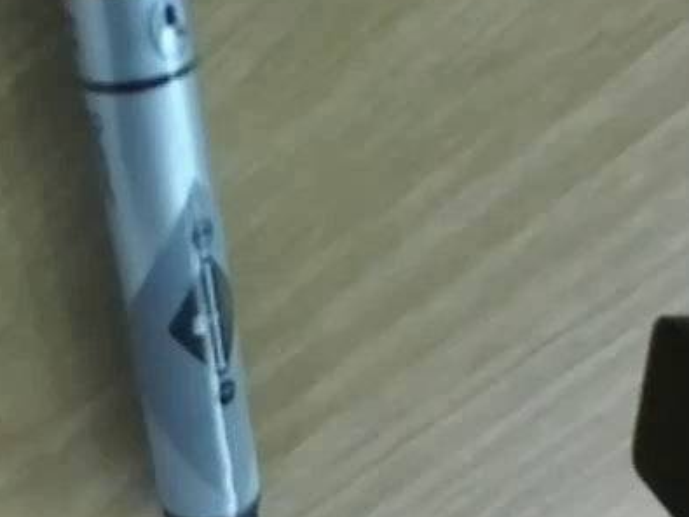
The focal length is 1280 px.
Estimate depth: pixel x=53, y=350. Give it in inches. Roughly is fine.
7 in
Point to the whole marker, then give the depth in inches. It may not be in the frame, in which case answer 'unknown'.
x=147, y=110, 6 in
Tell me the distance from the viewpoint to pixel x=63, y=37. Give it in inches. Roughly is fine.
7 in
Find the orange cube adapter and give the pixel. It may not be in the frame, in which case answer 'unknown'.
unknown
